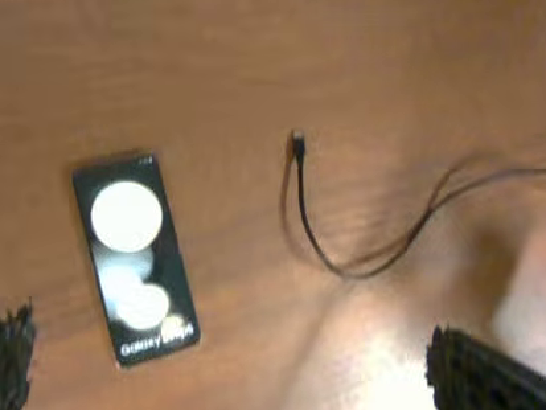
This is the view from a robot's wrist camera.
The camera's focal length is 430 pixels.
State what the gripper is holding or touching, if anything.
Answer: Nothing
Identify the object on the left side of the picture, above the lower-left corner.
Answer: It is a black rectangular box with pale circles and Galaxy lettering on it.
Between point (247, 254) and the point seen at (136, 259), how far is it? Reply in plain English.
Answer: Just about 97 mm.
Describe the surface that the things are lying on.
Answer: A brown wooden surface
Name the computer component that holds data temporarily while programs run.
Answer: RAM
How far is point (154, 15) from point (157, 222)? Reply in plain English.
Answer: Best guess: 187 mm.
